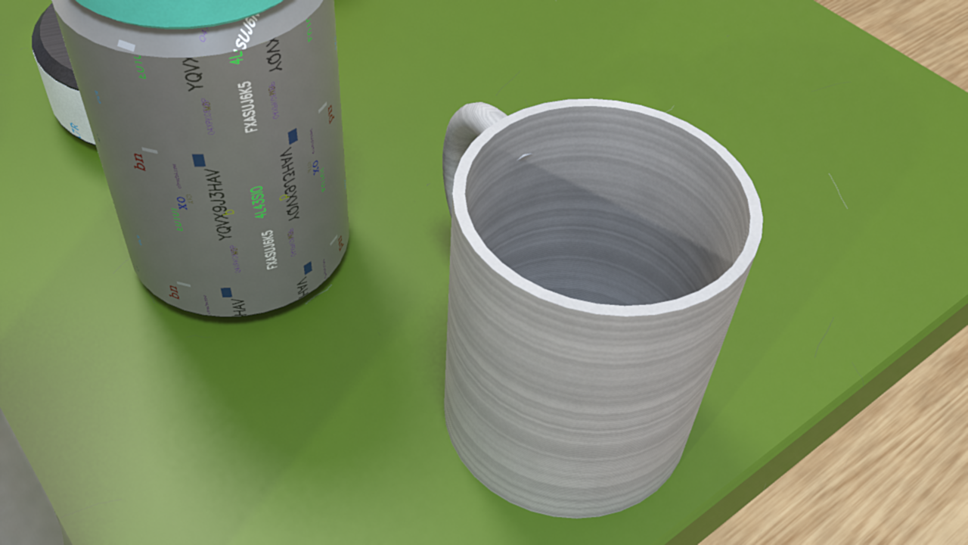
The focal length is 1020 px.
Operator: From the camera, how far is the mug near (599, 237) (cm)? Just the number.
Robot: 31.3
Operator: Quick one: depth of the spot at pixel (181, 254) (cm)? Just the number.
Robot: 31.1
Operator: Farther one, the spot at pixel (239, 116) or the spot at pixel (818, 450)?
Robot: spot at pixel (818, 450)
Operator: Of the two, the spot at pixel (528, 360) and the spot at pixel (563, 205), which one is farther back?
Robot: spot at pixel (563, 205)
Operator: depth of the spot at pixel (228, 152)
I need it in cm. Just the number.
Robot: 28.1
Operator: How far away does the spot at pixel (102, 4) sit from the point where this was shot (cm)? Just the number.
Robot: 25.1
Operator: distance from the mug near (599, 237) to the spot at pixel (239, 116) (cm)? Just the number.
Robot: 11.3
